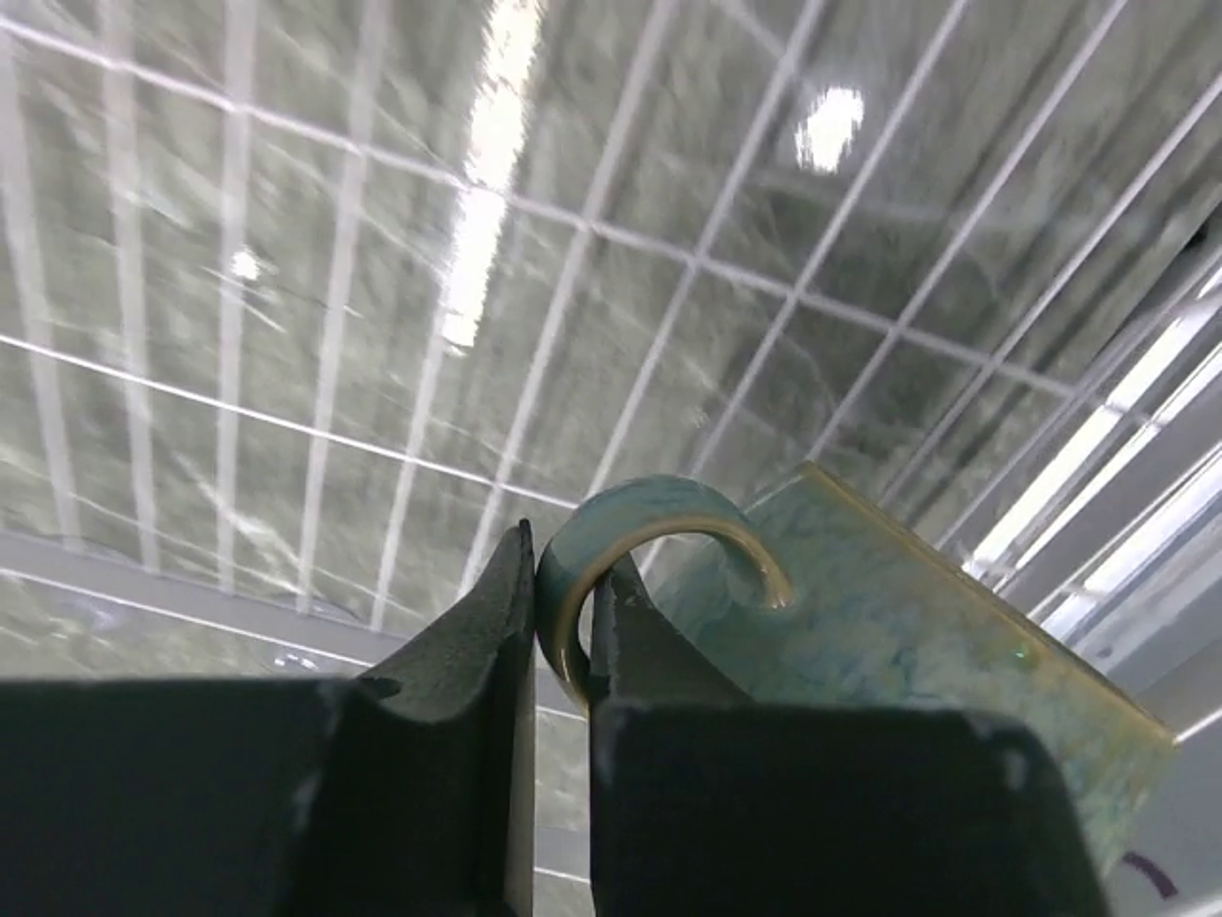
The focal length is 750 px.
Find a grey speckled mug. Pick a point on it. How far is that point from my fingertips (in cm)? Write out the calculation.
Where the fingertips would meet: pixel (578, 552), depth ≈ 14.9 cm
Grey speckled mug: pixel (863, 616), depth ≈ 13.4 cm
Forward = object depth - fingertip depth = 13.4 - 14.9 = -1.5 cm
Right of the fingertips ≈ 5.2 cm
Down from the fingertips ≈ 1.0 cm
Straight-line distance = √(forward² + right² + down²) = √((-1.5)² + 5.2² + 1.0²) = 5.5 cm
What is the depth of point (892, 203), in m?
0.21
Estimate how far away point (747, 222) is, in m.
0.21
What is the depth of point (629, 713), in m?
0.03
